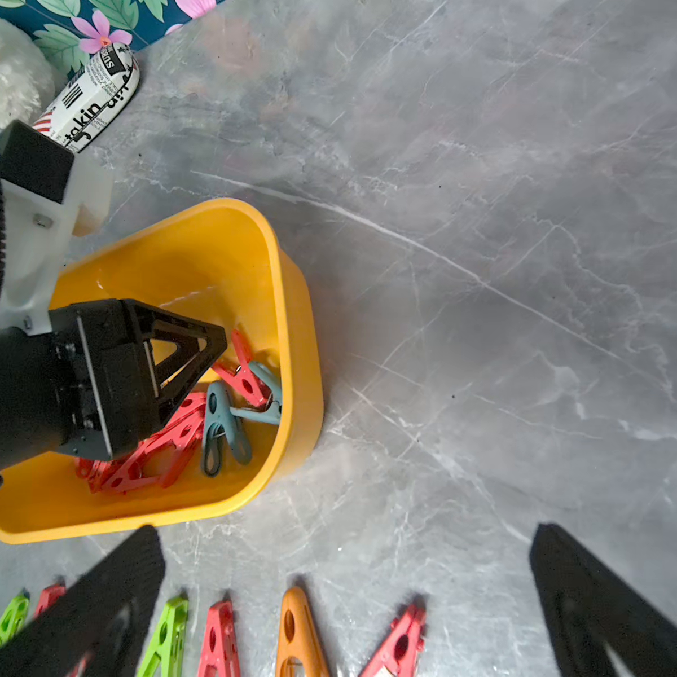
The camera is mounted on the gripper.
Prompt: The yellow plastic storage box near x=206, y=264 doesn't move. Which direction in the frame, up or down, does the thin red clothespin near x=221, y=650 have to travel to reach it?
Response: Up

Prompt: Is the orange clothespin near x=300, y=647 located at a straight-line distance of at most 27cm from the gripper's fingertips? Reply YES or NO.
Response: YES

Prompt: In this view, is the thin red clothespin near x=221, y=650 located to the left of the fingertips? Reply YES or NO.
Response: YES

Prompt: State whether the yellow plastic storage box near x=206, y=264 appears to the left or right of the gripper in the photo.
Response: Left

